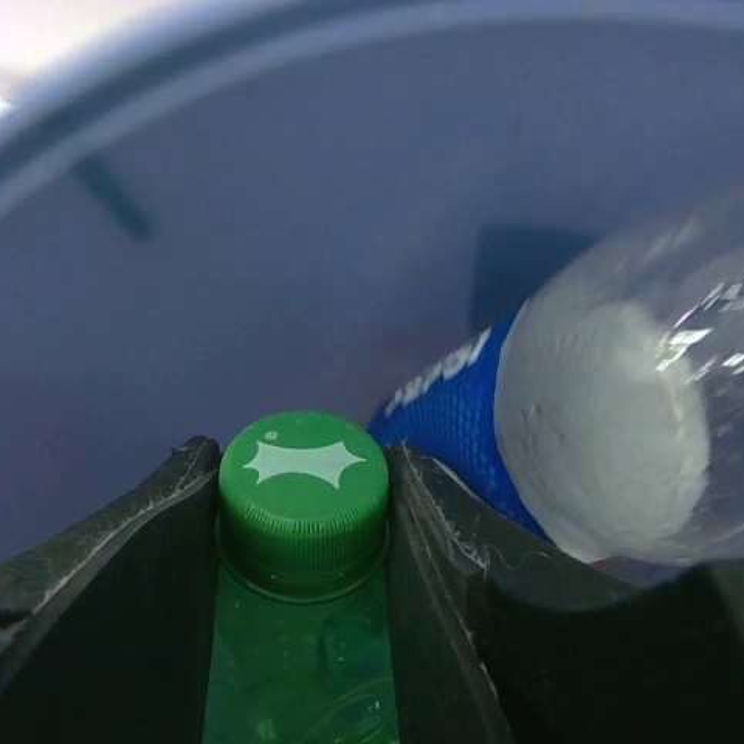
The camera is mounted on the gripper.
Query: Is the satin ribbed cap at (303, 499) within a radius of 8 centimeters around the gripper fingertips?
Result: Yes
